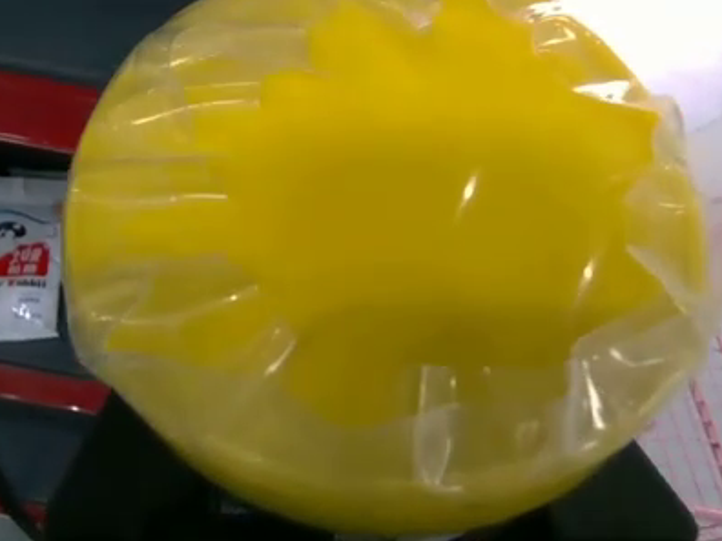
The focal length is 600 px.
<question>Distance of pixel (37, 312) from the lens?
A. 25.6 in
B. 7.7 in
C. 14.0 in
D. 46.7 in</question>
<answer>A</answer>
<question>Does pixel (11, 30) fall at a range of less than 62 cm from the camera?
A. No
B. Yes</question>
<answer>B</answer>
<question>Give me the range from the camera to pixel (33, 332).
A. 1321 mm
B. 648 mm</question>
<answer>B</answer>
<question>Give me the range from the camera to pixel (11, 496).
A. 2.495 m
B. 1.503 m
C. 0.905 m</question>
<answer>C</answer>
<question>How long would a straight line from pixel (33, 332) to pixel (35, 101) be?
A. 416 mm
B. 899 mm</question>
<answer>A</answer>
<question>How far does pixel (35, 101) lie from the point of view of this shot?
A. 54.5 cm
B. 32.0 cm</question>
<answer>B</answer>
